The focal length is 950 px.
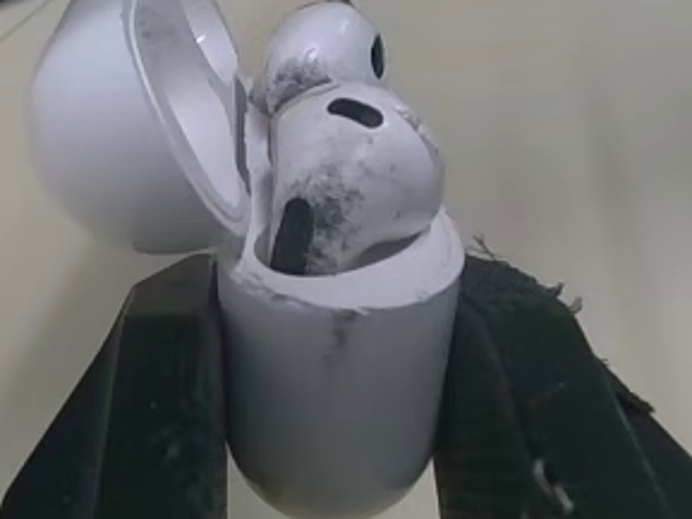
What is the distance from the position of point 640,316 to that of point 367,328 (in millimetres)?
209

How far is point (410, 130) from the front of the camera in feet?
0.264

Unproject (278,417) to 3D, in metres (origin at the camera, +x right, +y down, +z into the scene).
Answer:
(-0.006, 0.013, 0.078)

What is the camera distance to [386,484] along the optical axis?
0.084m

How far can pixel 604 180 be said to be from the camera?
0.322 m

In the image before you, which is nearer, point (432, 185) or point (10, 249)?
point (432, 185)

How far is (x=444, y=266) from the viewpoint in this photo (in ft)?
0.251

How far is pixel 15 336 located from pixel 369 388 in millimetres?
204

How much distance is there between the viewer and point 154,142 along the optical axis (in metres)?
0.073

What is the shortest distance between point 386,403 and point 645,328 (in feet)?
0.656

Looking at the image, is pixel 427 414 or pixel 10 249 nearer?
pixel 427 414

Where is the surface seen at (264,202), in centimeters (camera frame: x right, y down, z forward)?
(-0.7, -0.5, 7.8)

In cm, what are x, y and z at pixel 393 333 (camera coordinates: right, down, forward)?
(0.3, 0.6, 7.3)

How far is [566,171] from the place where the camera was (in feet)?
1.069

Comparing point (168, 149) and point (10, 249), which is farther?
point (10, 249)

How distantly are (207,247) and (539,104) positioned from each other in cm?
30.3

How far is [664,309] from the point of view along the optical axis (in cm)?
26.9

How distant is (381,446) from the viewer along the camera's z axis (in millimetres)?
80

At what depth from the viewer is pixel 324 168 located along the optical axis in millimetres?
76

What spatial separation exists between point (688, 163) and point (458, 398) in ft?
0.914
